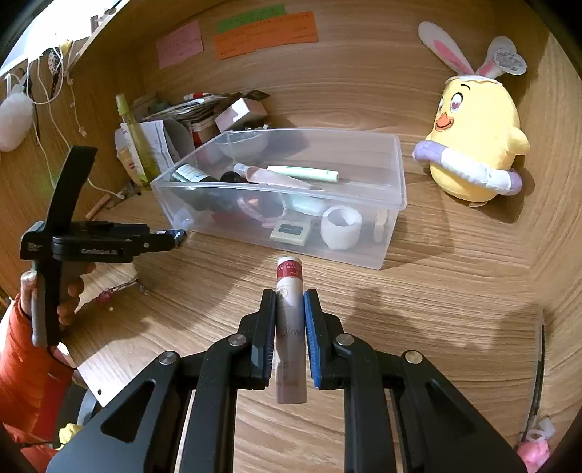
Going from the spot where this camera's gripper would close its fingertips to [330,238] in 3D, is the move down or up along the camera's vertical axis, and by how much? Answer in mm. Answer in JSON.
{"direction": "up", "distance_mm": 40}

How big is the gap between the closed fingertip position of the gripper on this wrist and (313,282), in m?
0.066

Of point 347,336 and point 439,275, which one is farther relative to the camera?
point 439,275

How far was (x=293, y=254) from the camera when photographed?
0.219 m

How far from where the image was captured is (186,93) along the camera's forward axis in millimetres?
406

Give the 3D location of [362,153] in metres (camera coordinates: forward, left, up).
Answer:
(0.268, -0.099, 0.116)

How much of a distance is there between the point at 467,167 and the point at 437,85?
0.196 metres

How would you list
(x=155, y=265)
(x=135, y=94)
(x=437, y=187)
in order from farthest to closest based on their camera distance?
1. (x=135, y=94)
2. (x=437, y=187)
3. (x=155, y=265)

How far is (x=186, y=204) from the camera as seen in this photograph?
0.742 feet

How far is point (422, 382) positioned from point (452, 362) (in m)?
0.111

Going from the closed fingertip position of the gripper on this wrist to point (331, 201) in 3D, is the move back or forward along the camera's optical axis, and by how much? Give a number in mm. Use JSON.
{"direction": "forward", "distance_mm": 26}

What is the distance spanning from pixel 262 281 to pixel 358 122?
1.063ft

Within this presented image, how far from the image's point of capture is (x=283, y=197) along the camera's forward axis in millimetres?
170

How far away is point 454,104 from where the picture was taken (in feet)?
0.574

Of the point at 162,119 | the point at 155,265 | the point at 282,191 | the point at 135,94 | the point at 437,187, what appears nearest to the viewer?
the point at 282,191

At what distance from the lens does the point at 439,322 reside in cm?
14.1

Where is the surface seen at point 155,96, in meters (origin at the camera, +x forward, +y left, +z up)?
(0.424, 0.346, 0.383)

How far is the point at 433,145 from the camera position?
20.3 cm

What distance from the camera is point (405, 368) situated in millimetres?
60

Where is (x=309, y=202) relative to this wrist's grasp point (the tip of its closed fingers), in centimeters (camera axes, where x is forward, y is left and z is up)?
(3.5, -1.5, 6.6)

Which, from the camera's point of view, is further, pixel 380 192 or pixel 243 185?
pixel 380 192

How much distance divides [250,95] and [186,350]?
15.64 inches

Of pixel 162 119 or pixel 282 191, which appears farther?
pixel 162 119

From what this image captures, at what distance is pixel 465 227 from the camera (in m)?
0.207

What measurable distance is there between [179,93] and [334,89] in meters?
0.366

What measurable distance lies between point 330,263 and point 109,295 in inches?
10.14

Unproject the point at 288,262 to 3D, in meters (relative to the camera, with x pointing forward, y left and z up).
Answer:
(0.126, -0.001, -0.012)
